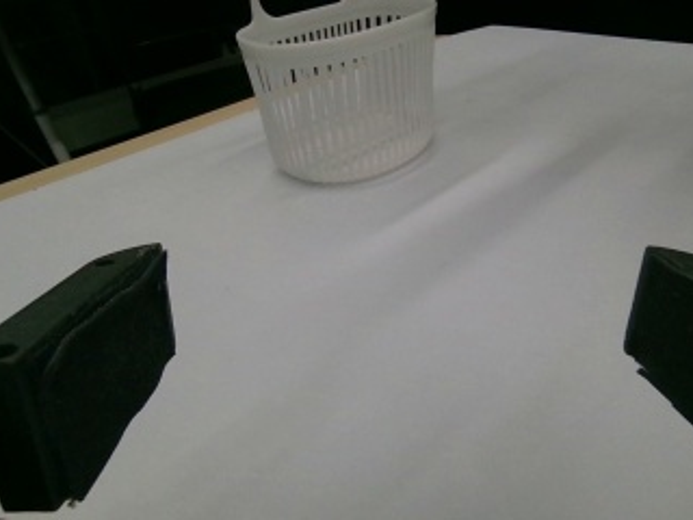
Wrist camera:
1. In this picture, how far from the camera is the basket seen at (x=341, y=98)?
approx. 11.4 inches
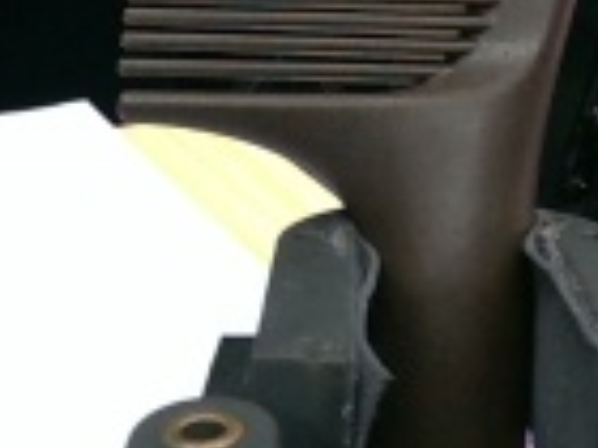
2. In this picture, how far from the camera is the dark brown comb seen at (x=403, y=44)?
approx. 3.7 inches
